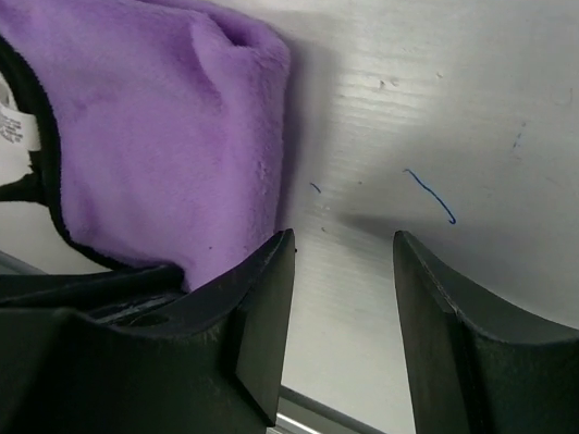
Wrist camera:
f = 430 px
lateral move to align with the purple cloth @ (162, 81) (cm) ... left 6.4
forward reach from the gripper tips to the white care label (cm) ... 7.0
the white care label lateral offset from the jaws (cm) ... left 15.5
the purple cloth depth along approach from the fingertips (cm) ... 4.5
